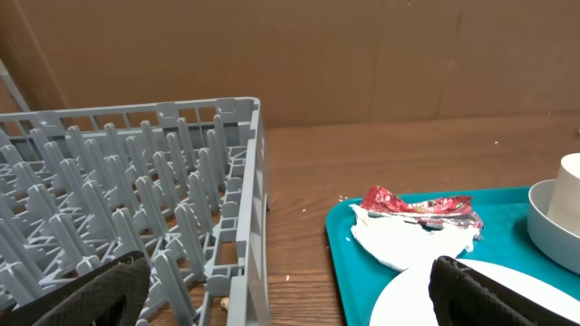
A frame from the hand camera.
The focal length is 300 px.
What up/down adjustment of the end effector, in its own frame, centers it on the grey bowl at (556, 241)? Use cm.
Down by 11.3 cm

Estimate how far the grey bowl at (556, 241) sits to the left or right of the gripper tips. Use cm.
Right by 24.9 cm

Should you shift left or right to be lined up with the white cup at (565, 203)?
Right

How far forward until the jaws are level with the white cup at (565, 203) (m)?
0.157 m

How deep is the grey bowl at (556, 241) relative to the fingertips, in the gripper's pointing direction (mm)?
142 mm

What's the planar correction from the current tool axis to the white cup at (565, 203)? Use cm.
Right by 25.5 cm and down by 8.0 cm

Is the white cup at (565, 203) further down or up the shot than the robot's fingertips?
Up

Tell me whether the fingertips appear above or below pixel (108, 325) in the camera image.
Above

